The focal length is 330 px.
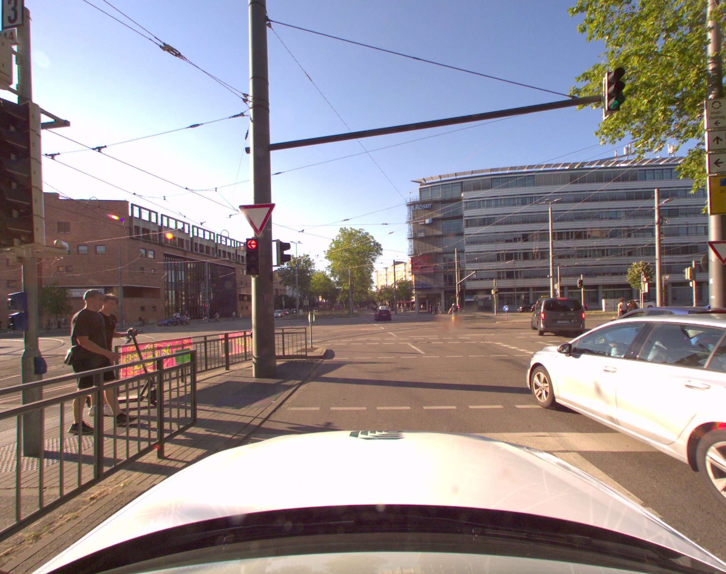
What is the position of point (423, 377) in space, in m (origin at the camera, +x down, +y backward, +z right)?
(1.95, -7.05, 1.32)

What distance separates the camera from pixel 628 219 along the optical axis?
5666cm

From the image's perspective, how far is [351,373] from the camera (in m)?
7.74

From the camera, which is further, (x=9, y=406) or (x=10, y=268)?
(x=10, y=268)

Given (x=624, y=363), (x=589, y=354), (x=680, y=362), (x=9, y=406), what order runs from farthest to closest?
(x=9, y=406) > (x=589, y=354) > (x=624, y=363) > (x=680, y=362)

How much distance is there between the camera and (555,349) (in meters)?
4.75

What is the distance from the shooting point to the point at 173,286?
63.5 metres

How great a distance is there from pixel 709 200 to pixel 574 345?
10.6 m

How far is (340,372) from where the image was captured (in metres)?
7.80

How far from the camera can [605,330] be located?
3.85 meters

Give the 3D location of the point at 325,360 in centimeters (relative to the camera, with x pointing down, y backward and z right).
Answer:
(219, -969, -111)

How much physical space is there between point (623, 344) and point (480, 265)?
192ft

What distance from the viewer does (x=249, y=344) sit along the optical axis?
9.54 m

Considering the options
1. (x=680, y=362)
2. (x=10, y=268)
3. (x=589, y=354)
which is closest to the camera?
(x=680, y=362)

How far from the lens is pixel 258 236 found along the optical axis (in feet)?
25.1

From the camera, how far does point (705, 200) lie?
33.1 ft

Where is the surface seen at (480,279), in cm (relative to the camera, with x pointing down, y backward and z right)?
(-129, -5929, 2141)

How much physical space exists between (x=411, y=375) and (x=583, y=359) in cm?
388

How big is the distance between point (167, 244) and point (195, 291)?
1004cm

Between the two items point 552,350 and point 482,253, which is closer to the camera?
point 552,350

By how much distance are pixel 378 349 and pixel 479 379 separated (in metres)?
5.74

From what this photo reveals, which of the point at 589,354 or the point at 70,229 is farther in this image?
the point at 70,229

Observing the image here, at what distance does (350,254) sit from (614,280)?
4822cm
